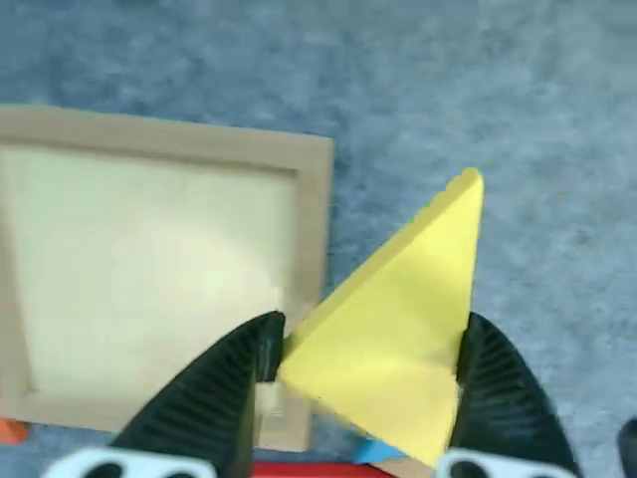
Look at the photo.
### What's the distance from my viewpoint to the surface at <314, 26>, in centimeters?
Approximately 13.5 cm.

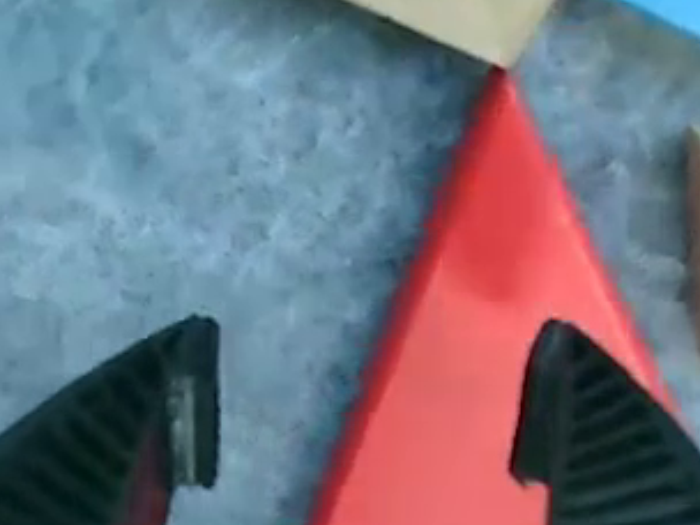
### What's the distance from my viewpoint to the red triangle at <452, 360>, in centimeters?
Approximately 14.1 cm.

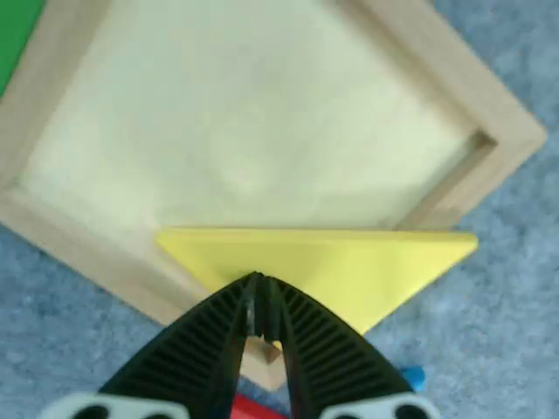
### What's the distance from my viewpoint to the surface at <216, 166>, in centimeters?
Approximately 11.3 cm.

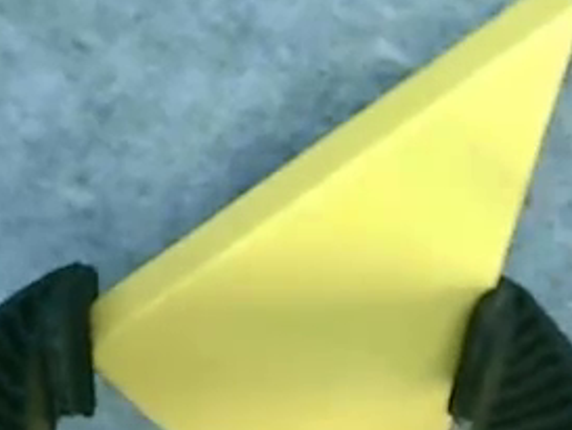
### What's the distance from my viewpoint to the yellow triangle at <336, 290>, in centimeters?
Approximately 11.2 cm.

